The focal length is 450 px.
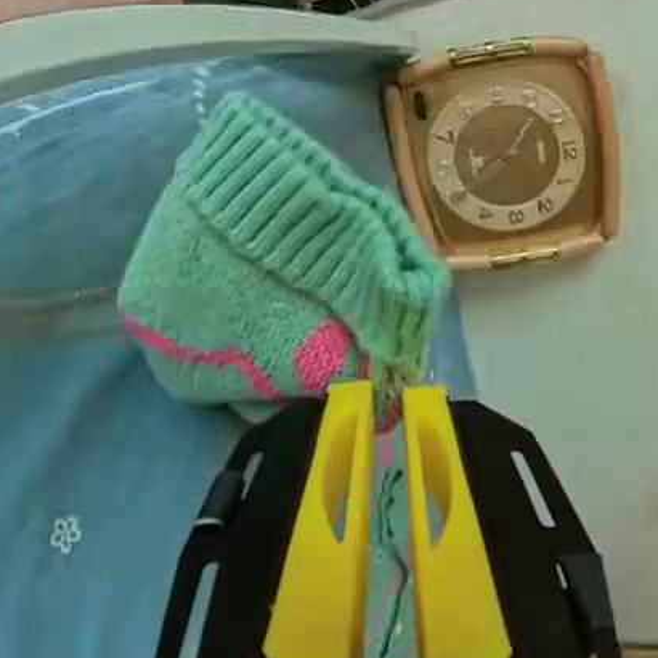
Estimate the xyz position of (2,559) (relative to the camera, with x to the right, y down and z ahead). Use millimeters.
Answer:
(-233, 145, 240)

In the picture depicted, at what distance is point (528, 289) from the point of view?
909mm

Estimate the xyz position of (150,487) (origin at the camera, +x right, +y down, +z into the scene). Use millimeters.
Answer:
(-158, 130, 359)

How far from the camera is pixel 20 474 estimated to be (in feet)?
0.889

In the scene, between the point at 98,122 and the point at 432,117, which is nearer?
the point at 98,122

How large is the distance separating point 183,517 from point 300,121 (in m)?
0.459

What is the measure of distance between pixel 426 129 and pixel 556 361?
0.610 meters

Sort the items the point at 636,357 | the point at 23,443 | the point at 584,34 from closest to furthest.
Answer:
the point at 23,443
the point at 584,34
the point at 636,357

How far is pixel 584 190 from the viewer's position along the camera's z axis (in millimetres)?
705

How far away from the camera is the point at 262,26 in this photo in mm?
311

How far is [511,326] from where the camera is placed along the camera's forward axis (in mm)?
979

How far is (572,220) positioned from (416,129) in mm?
324

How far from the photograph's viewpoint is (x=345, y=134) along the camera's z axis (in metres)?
0.627

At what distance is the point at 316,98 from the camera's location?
561 millimetres

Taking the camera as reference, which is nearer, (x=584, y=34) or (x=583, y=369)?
(x=584, y=34)

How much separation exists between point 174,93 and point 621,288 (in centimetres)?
87.0

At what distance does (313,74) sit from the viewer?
548 mm

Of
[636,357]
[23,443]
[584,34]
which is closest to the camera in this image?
[23,443]

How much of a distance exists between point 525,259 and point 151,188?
657 mm

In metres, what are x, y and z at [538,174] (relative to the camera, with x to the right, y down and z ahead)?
(0.357, -0.283, 0.721)

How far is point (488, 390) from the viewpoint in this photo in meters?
1.115

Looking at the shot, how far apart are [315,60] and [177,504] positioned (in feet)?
1.799

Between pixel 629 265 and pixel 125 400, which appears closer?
pixel 125 400
